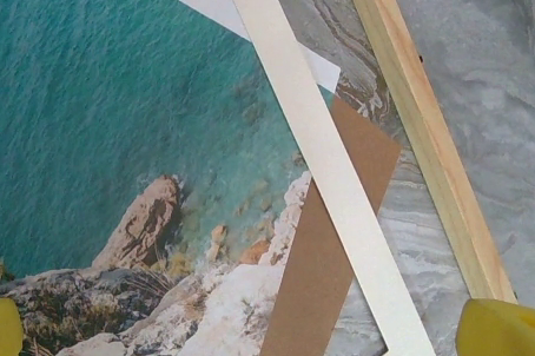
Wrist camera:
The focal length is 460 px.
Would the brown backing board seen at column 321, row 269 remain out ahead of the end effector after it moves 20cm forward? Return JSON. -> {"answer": false}
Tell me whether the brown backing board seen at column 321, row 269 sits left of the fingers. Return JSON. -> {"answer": false}
